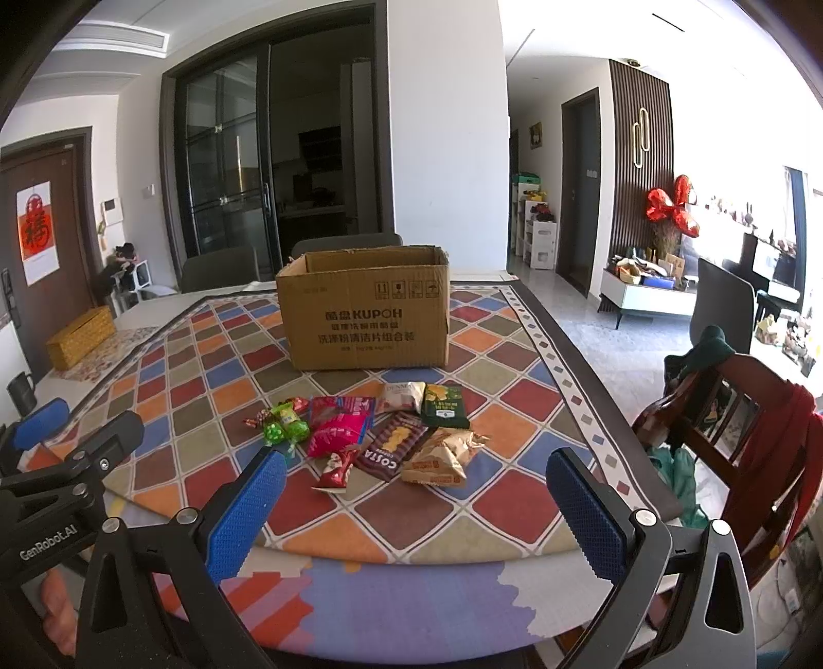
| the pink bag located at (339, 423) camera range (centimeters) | 31 |
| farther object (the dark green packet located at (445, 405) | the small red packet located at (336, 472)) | dark green packet |
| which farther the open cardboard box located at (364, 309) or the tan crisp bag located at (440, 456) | open cardboard box |
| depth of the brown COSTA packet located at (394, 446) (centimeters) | 32 |
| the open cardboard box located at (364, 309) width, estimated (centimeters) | 23 |
